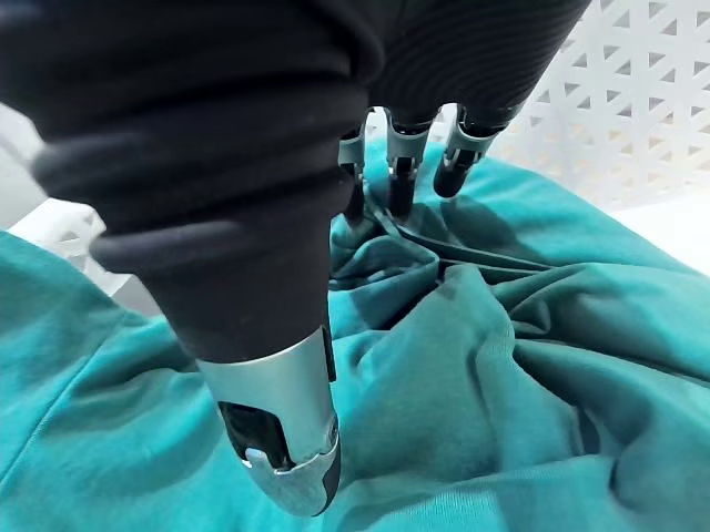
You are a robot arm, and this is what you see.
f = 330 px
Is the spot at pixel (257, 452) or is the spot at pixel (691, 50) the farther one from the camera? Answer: Looks like the spot at pixel (691, 50).
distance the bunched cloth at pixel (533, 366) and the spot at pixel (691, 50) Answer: My estimate is 6 inches.
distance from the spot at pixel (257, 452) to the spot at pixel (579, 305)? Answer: My estimate is 5 inches.
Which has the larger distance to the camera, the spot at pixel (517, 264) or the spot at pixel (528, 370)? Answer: It's the spot at pixel (517, 264).
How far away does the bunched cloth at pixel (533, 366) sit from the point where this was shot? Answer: Roughly 4 inches from the viewpoint.
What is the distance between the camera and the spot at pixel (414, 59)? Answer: 3 inches or so.
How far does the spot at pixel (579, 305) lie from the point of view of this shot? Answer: Around 5 inches.
